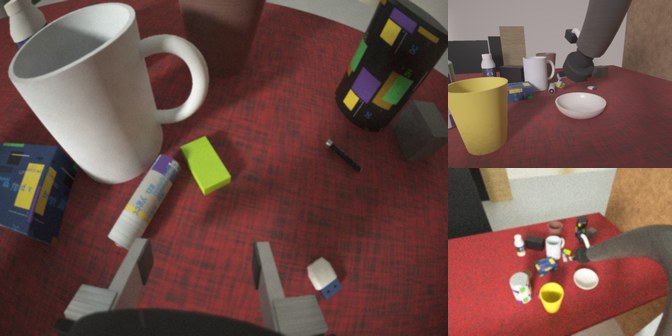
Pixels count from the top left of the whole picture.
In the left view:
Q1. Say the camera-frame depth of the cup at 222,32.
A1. That's 163 millimeters.

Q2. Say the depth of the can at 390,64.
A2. That's 131 millimeters.

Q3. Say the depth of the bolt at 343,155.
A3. That's 174 millimeters.

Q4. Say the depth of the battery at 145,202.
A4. That's 135 millimeters.

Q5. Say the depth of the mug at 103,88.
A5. That's 91 millimeters.

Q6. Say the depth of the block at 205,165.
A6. That's 158 millimeters.

